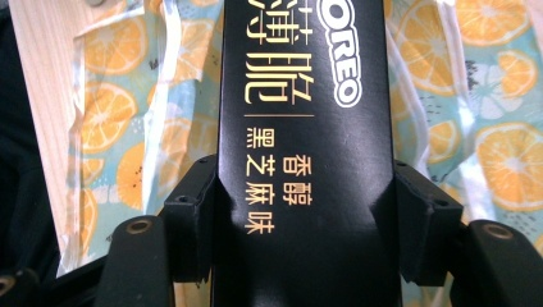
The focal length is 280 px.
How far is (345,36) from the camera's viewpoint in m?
0.091

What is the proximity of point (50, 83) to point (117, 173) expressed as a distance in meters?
0.091

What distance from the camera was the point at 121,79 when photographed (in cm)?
18.7

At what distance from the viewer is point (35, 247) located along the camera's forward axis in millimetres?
214

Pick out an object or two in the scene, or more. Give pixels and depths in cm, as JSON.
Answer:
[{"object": "bag", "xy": [500, 154], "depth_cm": 16.3}]

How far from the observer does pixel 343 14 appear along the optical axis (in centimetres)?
9.2

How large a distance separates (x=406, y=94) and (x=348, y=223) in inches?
5.11

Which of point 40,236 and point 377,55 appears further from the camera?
point 40,236

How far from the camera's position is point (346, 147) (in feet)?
0.277

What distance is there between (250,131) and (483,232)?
0.209 ft

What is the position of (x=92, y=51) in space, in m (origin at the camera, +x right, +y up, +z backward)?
(-0.115, 0.065, -0.177)

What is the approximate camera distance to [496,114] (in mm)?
170

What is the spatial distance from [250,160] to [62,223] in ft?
0.496

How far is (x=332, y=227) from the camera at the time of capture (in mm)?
80

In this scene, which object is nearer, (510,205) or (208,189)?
(208,189)

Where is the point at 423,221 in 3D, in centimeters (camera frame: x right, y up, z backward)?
(3.8, -1.7, -6.9)

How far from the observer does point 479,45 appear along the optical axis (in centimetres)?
18.7

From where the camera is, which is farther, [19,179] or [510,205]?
[19,179]
